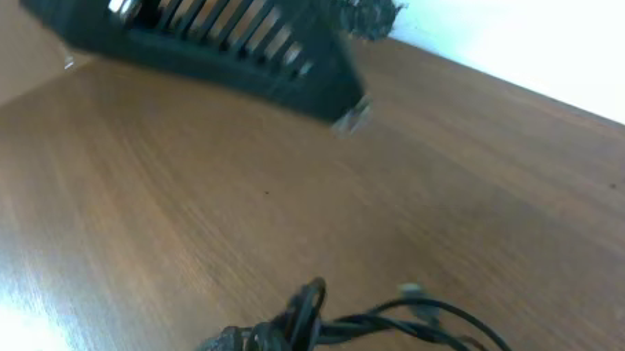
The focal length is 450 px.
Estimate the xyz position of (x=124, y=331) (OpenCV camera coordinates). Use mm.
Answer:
(-178, 147, 400)

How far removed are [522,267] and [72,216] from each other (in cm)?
49.6

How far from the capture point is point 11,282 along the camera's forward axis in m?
0.467

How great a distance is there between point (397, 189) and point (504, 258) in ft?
0.403

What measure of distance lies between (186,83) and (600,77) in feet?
1.823

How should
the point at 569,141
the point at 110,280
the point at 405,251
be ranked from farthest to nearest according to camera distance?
the point at 569,141 > the point at 110,280 > the point at 405,251

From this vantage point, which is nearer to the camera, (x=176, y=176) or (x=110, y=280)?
(x=110, y=280)

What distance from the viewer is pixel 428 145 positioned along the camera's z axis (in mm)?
518

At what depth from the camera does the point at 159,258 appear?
0.460 meters

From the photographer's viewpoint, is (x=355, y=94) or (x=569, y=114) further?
(x=569, y=114)

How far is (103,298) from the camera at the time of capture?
431 millimetres

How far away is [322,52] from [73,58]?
88.7 centimetres

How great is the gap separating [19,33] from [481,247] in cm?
82.7

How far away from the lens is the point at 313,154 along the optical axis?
0.540 meters

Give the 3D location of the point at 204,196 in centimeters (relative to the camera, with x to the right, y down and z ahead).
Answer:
(-12.8, 2.5, 51.8)

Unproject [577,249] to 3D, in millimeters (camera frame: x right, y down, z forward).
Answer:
(217, 62, 395)

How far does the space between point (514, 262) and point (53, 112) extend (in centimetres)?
74.1

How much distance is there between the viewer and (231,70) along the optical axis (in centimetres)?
11.7

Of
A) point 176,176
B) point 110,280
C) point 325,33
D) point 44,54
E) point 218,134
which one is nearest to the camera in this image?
point 325,33

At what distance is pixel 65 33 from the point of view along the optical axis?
0.104m

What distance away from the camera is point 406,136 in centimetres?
53.5

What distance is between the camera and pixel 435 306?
0.375m

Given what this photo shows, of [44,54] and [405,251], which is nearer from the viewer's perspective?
[405,251]
